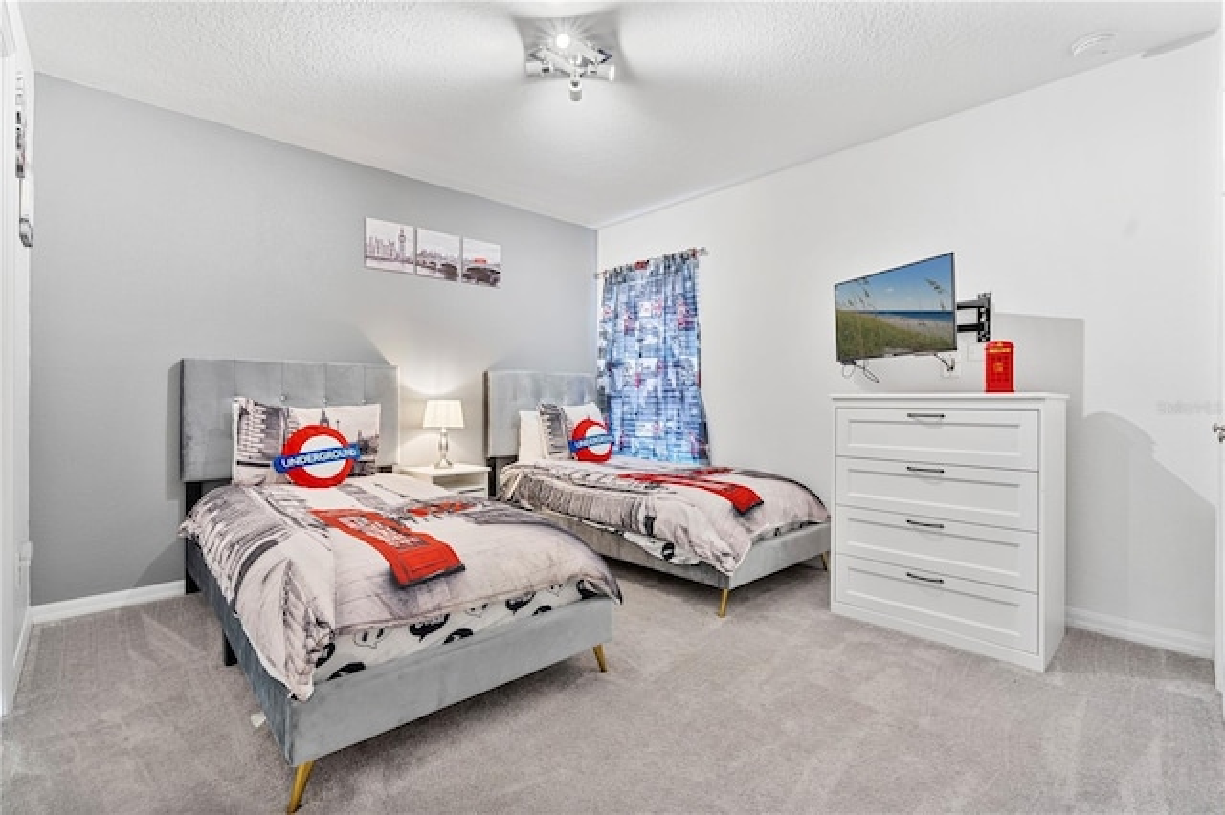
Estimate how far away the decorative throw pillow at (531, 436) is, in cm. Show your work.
Edge pixels: (531, 410), (531, 463)
Physical size: about 39.4 cm
Size in pixels = 463 - 410 = 53 px
Focal length: about 600 px
Distance = focal length * physical size / size in pixels = 600 * 39.4 / 53 = 446.0 cm
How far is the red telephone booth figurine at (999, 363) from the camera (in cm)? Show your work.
Edge pixels: (999, 340), (999, 393)
Physical size: about 23.8 cm
Size in pixels = 393 - 340 = 53 px
Distance = focal length * physical size / size in pixels = 600 * 23.8 / 53 = 269.4 cm
